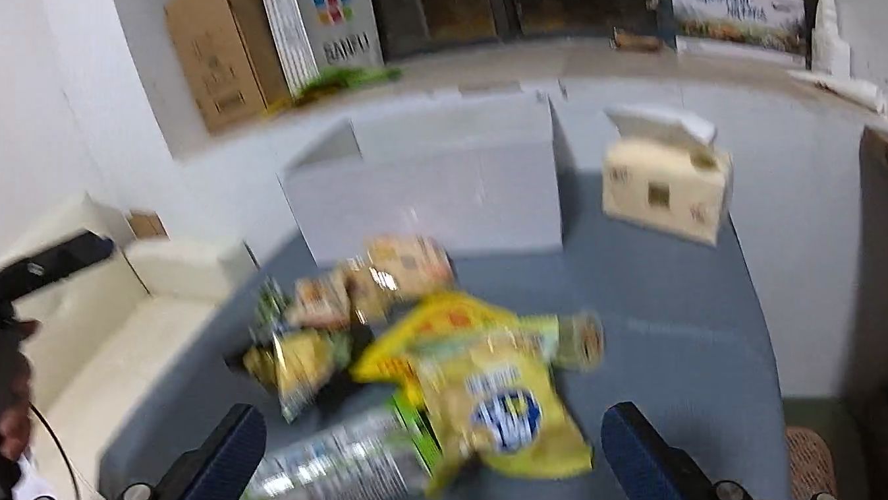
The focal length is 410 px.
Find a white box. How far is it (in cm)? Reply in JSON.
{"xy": [464, 172], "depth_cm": 35.7}
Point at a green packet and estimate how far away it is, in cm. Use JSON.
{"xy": [372, 461], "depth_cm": 23.9}
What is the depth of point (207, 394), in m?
0.341
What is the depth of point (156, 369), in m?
0.810
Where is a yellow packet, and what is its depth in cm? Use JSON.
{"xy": [493, 401], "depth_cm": 21.3}
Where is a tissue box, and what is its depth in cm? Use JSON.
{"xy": [661, 178], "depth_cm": 33.5}
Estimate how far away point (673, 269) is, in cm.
32.5
